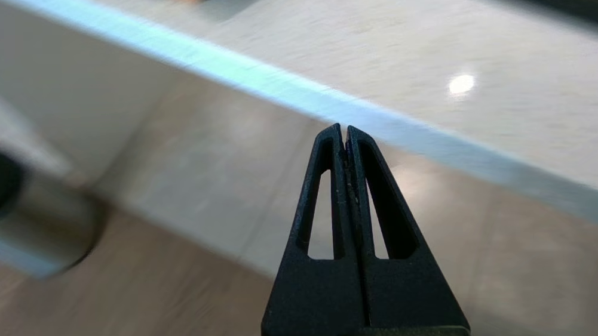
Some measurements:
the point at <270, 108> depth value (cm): 136
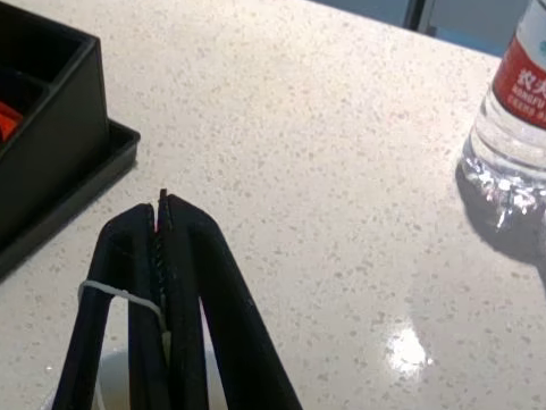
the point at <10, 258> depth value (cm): 38
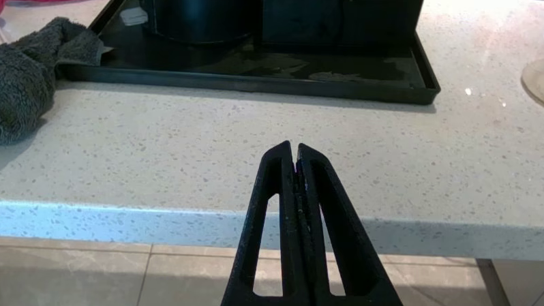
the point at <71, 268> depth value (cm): 129
